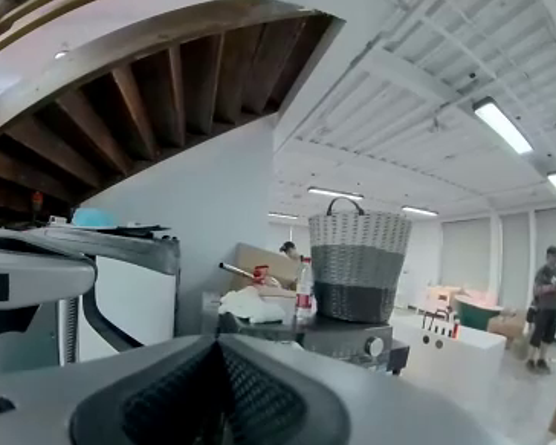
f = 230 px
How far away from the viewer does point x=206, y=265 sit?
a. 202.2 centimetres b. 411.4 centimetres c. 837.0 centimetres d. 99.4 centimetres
a
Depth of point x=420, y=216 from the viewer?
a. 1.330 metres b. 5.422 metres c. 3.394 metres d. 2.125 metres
b
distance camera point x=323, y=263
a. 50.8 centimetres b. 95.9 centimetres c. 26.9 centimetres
b
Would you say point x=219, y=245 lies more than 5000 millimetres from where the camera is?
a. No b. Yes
a
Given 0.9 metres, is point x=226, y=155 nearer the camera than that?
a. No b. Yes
a
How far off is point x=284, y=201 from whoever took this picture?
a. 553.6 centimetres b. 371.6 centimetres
a
